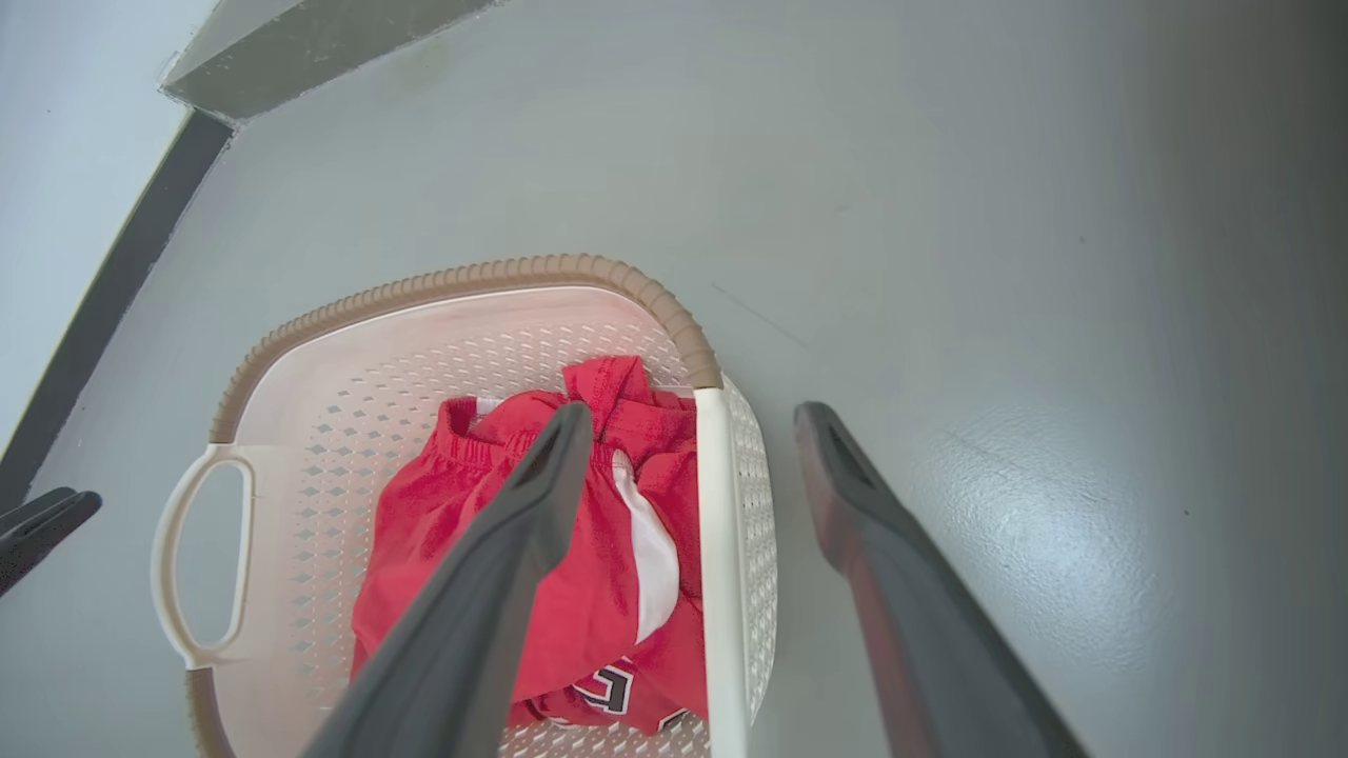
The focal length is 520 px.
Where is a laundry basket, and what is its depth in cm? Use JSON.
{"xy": [475, 330], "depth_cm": 24.8}
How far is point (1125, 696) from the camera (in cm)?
20.8
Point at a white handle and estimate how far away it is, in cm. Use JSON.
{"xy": [198, 654], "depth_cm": 23.2}
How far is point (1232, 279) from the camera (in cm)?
22.2
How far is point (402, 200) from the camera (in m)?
0.449
